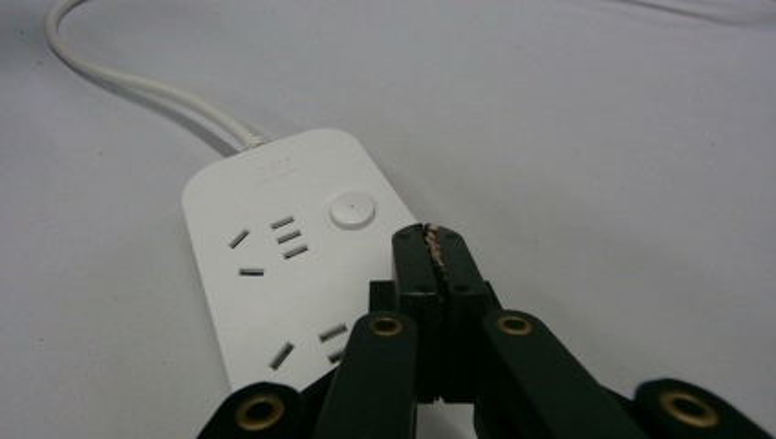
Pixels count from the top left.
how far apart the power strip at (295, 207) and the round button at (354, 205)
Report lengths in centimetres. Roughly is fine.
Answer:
2 cm
